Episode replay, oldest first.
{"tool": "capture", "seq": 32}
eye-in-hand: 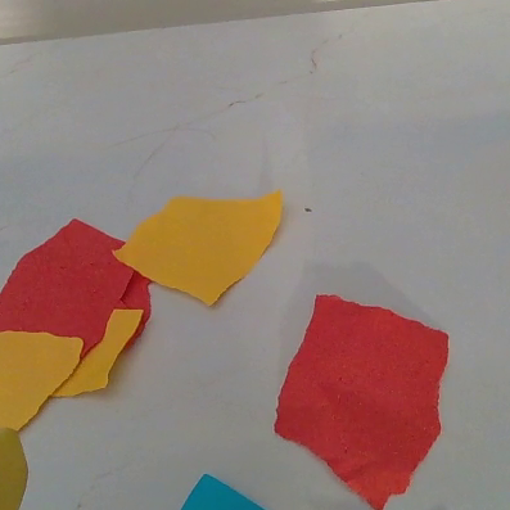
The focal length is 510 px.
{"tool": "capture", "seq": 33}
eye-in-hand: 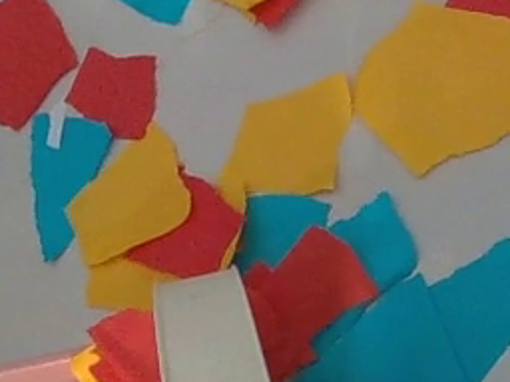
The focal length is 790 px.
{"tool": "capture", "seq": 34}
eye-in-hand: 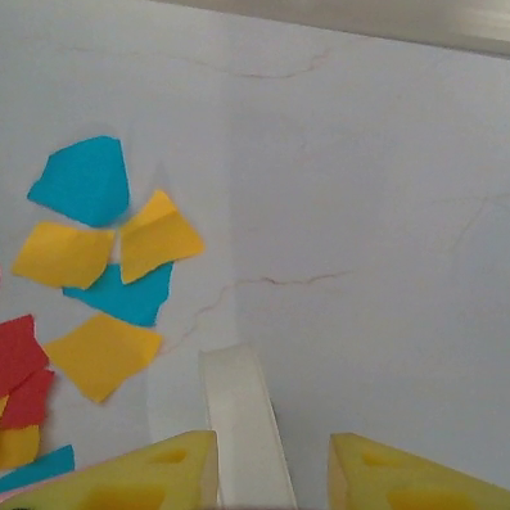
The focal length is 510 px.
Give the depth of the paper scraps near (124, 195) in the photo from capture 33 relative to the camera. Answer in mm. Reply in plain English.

That's 315 millimetres.

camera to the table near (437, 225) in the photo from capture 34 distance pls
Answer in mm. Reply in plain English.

Somewhere near 314 millimetres.

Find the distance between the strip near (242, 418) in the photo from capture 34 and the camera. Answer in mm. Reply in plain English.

That's 164 millimetres.

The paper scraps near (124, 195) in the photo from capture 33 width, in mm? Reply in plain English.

Around 50 millimetres, I'd say.

